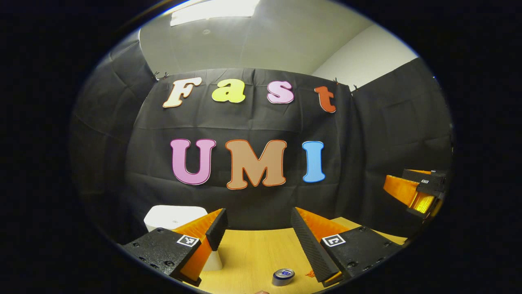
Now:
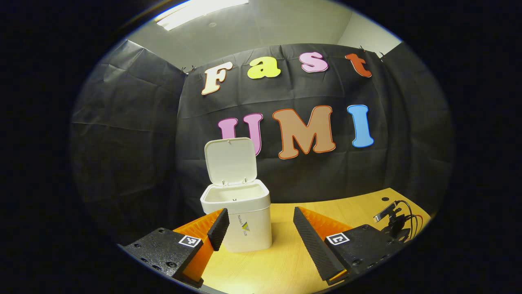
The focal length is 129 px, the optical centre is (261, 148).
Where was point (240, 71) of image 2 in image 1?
[206, 90]
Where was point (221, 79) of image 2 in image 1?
[185, 94]
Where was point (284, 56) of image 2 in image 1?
[254, 82]
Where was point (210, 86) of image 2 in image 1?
[173, 100]
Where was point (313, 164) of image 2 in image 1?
[261, 197]
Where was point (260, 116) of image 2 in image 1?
[213, 142]
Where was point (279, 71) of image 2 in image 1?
[243, 97]
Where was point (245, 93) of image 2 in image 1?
[204, 115]
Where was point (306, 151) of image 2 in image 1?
[255, 183]
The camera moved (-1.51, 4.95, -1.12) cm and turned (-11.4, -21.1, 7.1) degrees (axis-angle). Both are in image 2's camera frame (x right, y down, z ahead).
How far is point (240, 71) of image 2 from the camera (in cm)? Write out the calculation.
In image 1: (206, 90)
Lens distortion: too large to triangulate
Depth ≈ 76.2 cm
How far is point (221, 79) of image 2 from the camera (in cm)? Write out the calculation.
In image 1: (185, 94)
Lens distortion: too large to triangulate
Depth ≈ 80.3 cm
